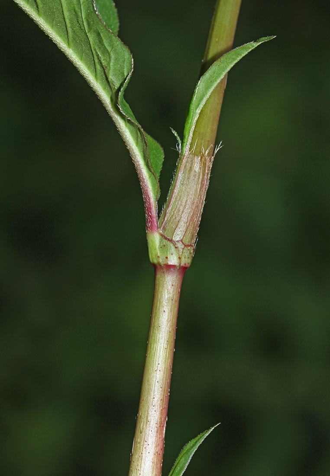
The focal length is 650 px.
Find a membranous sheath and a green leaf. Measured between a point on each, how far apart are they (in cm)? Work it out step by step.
Membranous sheath: at (181, 213), depth: about 8.8 cm
Green leaf: at (211, 85), depth: about 8.2 cm
Gap across the image: about 1.6 cm
Depth gap = 8.8 - 8.2 = 0.6 cm
Straight-line distance = sqrt(gap across the image^2 + depth gap^2) = sqrt(1.6^2 + 0.6^2) = 1.7 cm
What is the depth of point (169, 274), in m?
0.088
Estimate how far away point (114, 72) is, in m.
0.084
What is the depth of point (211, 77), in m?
0.082
